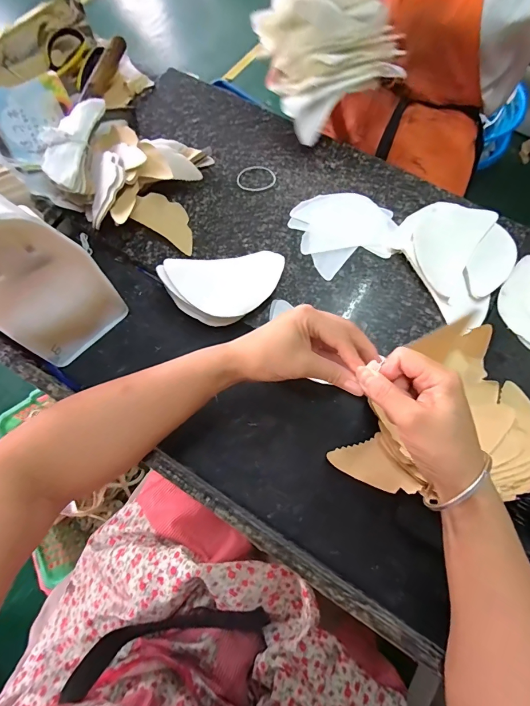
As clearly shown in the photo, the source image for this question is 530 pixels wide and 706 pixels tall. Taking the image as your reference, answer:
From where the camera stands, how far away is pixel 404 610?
36.7 centimetres

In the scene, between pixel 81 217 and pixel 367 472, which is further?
pixel 81 217

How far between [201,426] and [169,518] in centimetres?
11.6

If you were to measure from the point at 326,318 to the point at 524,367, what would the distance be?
12.16 inches

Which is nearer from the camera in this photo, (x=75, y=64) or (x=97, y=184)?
(x=97, y=184)

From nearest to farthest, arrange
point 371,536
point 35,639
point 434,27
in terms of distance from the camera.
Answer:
1. point 371,536
2. point 35,639
3. point 434,27

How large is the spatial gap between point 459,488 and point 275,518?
218 mm

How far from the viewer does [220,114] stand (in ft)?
1.904

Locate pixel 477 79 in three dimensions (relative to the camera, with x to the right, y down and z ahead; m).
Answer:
(0.336, -0.434, 0.577)

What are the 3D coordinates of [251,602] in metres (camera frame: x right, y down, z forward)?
(-0.013, 0.249, 0.363)

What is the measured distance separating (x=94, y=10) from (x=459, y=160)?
6.218ft

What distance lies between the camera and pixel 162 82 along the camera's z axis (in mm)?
612

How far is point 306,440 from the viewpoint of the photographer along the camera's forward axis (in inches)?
17.04

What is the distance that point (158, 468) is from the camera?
13.08 inches

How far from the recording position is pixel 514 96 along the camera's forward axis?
1.299m

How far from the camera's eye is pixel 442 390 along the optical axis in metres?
0.264

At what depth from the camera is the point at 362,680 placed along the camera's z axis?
0.357 metres

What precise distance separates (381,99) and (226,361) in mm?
598

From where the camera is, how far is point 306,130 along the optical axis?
1.640 feet

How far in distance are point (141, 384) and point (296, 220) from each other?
33.3 centimetres

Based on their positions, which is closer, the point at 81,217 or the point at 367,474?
the point at 367,474

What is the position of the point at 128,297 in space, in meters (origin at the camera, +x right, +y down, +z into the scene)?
(-0.183, -0.074, 0.488)

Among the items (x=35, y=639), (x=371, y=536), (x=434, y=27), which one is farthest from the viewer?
(x=434, y=27)
